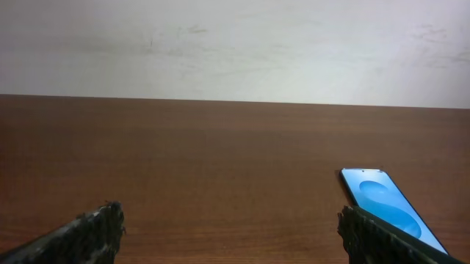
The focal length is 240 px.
The axial distance from the jaws to the phone is 193 millimetres.
Laterally, the phone lies away from the gripper tips by 204 millimetres to the right.
